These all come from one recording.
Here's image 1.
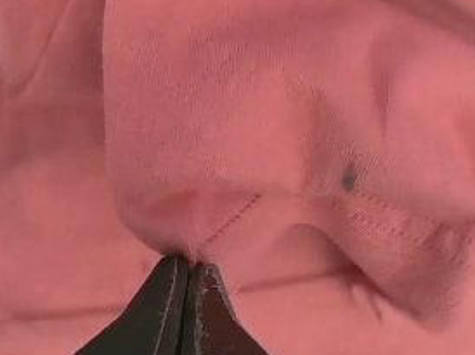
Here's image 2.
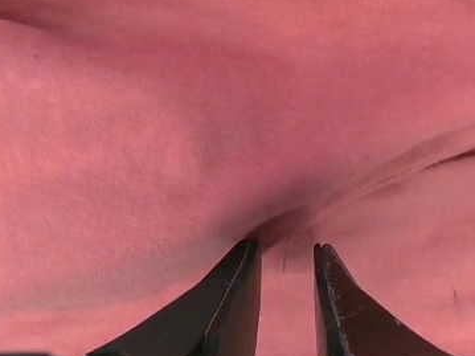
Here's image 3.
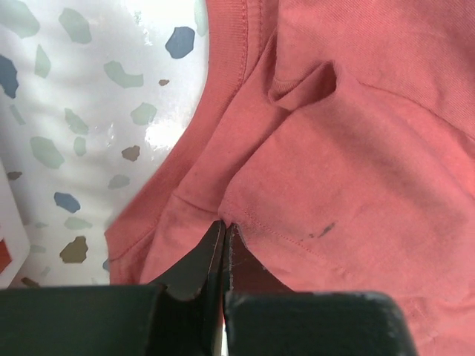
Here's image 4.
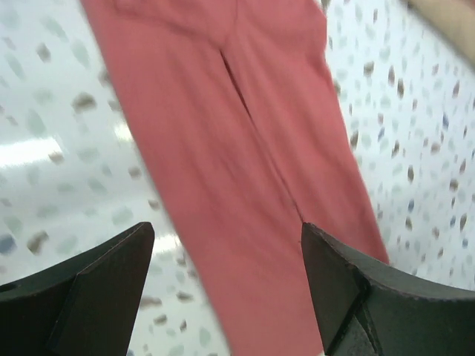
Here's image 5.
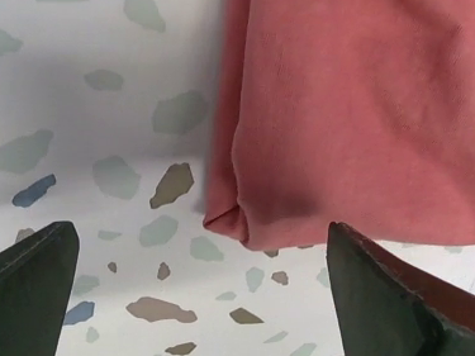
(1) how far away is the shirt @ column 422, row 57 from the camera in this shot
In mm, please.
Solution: 151
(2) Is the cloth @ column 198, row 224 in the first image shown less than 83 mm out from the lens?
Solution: Nope
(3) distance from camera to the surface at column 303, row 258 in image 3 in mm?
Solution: 168
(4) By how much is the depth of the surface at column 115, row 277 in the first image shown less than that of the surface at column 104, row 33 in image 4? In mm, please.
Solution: 45
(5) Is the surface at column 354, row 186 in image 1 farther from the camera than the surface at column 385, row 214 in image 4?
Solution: Nope
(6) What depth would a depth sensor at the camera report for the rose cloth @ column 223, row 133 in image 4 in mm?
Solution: 298
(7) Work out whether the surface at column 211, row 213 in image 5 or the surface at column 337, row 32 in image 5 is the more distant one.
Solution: surface at column 211, row 213 in image 5
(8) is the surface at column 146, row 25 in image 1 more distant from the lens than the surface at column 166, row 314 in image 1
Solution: Yep
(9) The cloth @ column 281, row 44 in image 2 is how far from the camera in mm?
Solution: 129
